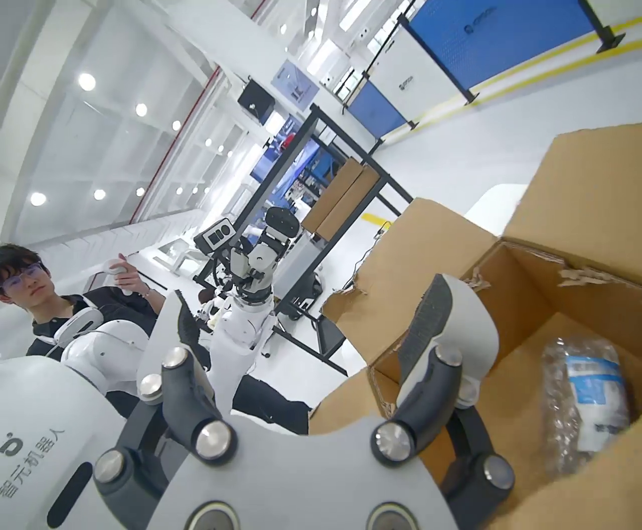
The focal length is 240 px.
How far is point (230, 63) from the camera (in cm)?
293.9
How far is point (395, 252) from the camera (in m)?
0.363
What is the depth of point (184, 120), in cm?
463.7
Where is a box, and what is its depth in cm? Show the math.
Location: (368, 177)
Edges: (322, 237), (374, 170)
Apparent span = sqrt((374 - 322)^2 + (237 - 170)^2) = 85 px
Physical span ≈ 30.3 cm
Distance = focal length * physical span / apparent span = 240 * 30.3 / 85 = 85.6 cm
